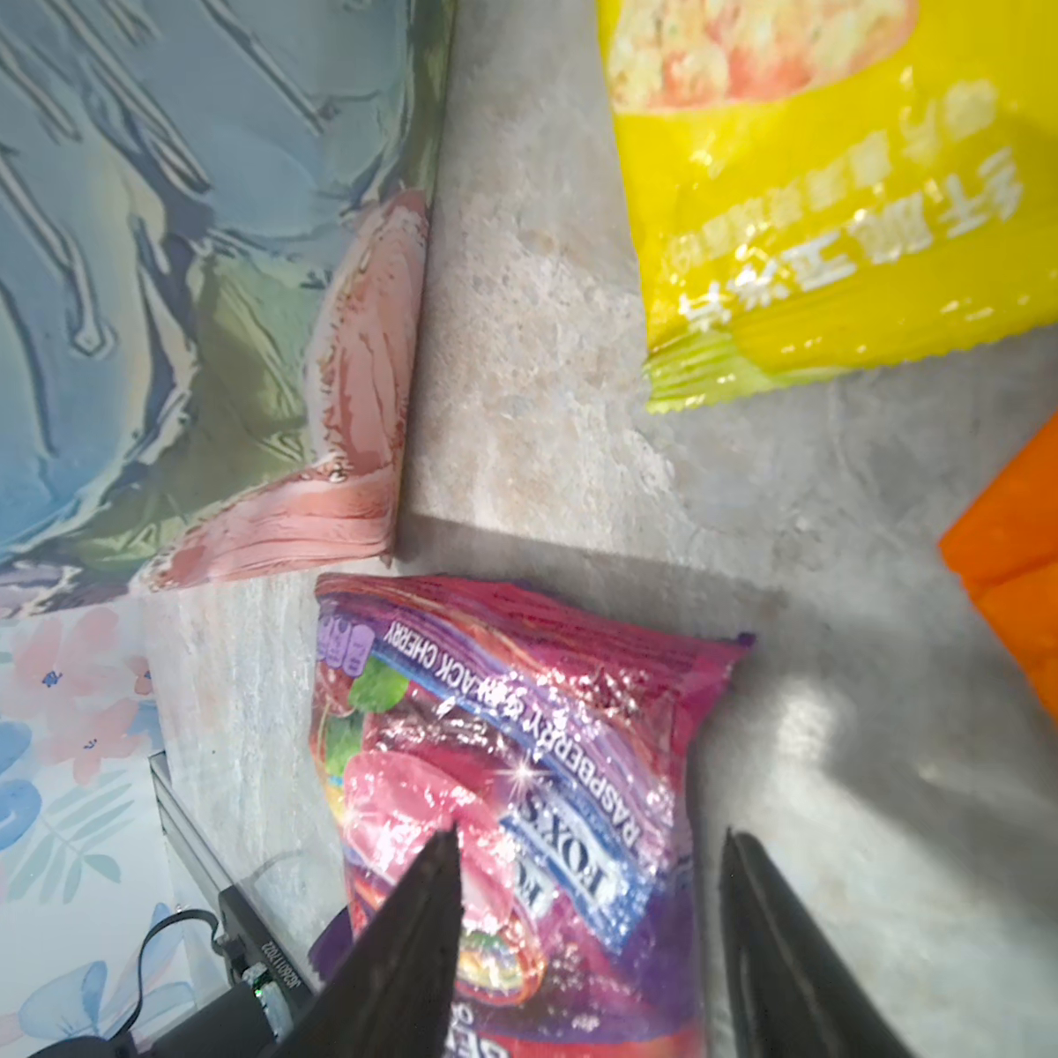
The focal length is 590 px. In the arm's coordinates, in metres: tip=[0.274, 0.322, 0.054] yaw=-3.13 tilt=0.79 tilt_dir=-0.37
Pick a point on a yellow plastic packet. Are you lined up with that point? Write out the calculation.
Yellow plastic packet: at (910, 178)
Going straight down, the gripper lands at: (639, 823)
Error right in the picture ≈ 0.032 m
Error up in the picture ≈ 0.093 m
Picture right, in the arm's axes = (cos(yaw), sin(yaw)) = (cos(-3.13), sin(-3.13)) = (-1.000, -0.012)
Picture up, in the arm's axes = (-sin(yaw), cos(yaw)) = (0.012, -1.000)
Move = error right * picture right + error up * picture up = 0.032 * (-1.000, -0.012) + 0.093 * (0.012, -1.000) = (-0.031, -0.093) m
Target = tip + move = (0.274, 0.322) + (-0.031, -0.093) = (0.243, 0.229) m
Length of the move = sqrt((-0.031)^2 + (-0.093)^2) = 0.098 m
Lined up (within 0.02 m)? 0.098 >= 0.02, so no
